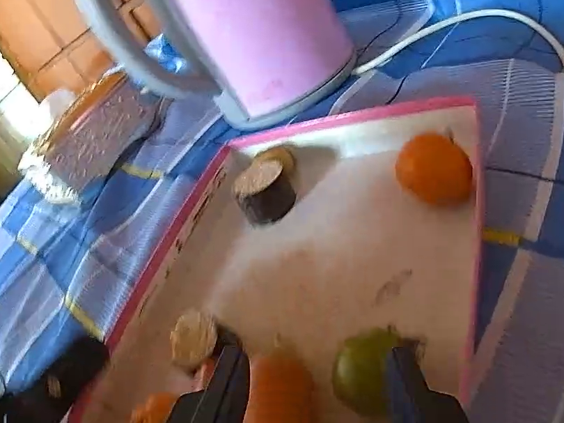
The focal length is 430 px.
If your eyes travel up the frame, which of the green fruit at 361,380 or the orange at 434,168 is the final one they meet?
the orange
Suppose the dark cylinder at 267,192 was accidentally set down in the orange at 434,168's spot. To return it, should it go right or left in this view?
left
After mirroring the image horizontally, which of the two has the smaller x coordinate, the dark cylinder at 267,192 or the green fruit at 361,380?
the green fruit
If you swept your gaze across the photo from one side edge to the other, which edge, right or left, should you start from to reach the orange at 434,168 as late as possible?
left
